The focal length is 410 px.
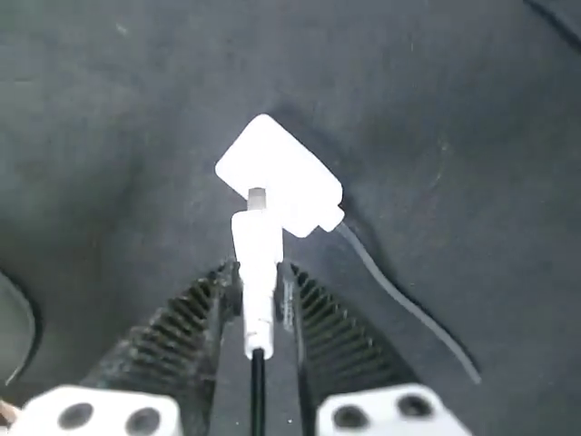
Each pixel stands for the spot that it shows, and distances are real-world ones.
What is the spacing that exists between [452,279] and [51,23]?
0.217 metres

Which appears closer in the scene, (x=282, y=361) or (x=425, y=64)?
(x=425, y=64)

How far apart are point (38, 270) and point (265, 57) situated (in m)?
0.163

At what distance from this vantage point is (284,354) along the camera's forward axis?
23.7cm

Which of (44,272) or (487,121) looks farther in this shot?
(44,272)

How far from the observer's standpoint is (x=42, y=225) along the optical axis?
20.9cm

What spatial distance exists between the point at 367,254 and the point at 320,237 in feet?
0.082

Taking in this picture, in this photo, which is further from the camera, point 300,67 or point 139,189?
point 139,189

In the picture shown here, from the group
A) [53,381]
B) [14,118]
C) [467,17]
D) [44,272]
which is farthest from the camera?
[53,381]

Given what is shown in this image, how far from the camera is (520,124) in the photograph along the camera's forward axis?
178 mm

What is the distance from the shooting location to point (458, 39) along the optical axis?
166mm

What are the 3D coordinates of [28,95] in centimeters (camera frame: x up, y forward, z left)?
(5.2, 18.3, 11.4)

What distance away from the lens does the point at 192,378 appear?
0.278ft

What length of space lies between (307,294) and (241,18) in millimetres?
116

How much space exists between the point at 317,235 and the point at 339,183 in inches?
1.54

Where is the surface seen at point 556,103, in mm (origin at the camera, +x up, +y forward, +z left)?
(46, 174, -114)

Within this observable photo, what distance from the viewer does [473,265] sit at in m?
0.206

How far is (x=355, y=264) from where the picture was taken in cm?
21.0

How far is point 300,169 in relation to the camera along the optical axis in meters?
0.168

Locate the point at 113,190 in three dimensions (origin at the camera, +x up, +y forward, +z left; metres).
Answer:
(0.011, 0.199, 0.082)

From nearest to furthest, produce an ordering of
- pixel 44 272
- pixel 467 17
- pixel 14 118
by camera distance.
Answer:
pixel 467 17
pixel 14 118
pixel 44 272

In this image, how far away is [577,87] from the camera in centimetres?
17.1

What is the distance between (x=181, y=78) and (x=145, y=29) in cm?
2.3
